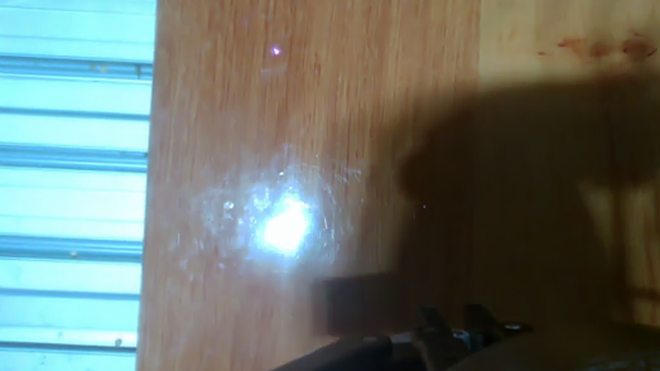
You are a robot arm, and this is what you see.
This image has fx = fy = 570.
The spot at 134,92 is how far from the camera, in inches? Its depth is about 11.5 inches.
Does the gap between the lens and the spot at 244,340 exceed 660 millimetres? No.
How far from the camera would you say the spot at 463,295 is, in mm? Around 285 millimetres.
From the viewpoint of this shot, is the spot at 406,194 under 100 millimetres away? No.
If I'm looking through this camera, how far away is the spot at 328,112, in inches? Its depth is about 11.4 inches.
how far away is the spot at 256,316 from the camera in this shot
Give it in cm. 28.5 centimetres, roughly.
